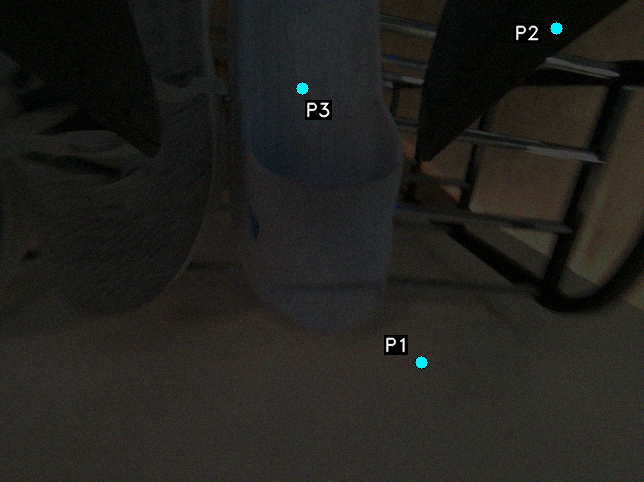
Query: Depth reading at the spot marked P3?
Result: 0.199 m
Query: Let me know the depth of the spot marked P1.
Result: 0.238 m
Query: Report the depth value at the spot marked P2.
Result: 0.059 m
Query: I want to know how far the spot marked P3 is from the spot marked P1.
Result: 0.168 m
